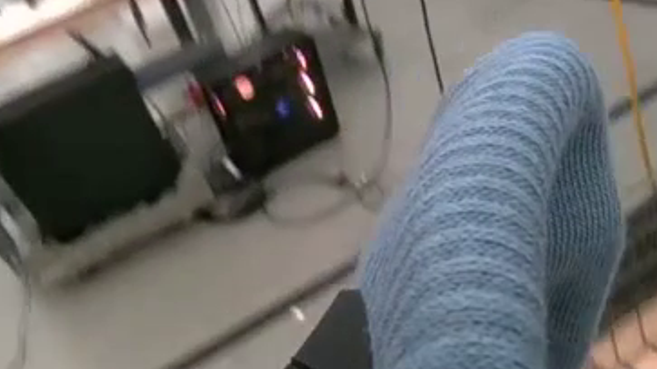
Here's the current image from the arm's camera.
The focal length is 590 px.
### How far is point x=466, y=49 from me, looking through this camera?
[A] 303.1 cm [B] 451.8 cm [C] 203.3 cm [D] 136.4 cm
[A]

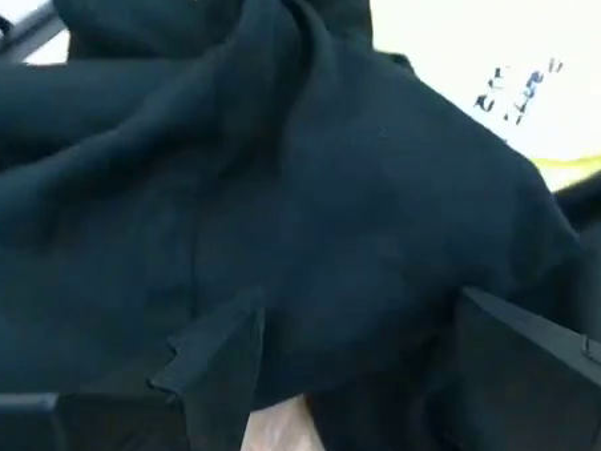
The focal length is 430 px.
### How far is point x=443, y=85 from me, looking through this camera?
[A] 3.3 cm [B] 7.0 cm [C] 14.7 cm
[C]

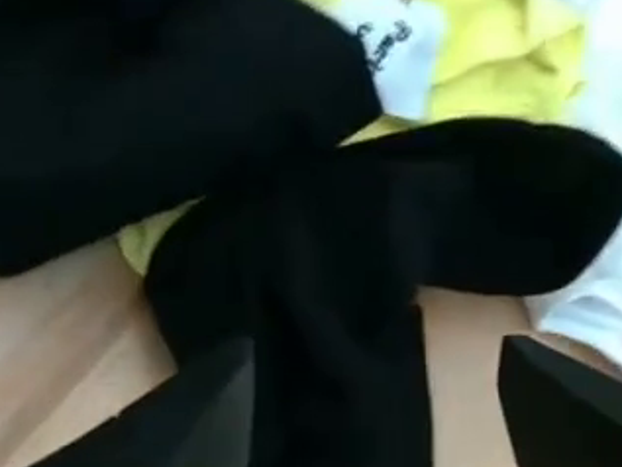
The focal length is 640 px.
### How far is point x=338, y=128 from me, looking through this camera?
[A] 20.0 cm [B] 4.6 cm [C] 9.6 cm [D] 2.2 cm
[A]

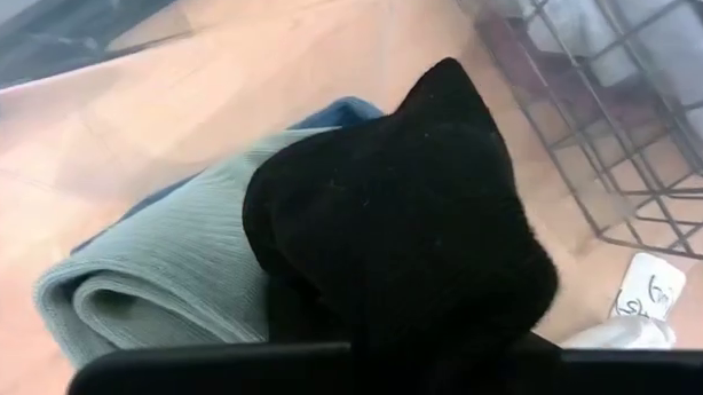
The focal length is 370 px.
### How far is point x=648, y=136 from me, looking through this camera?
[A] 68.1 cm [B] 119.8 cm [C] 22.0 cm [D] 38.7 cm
[C]

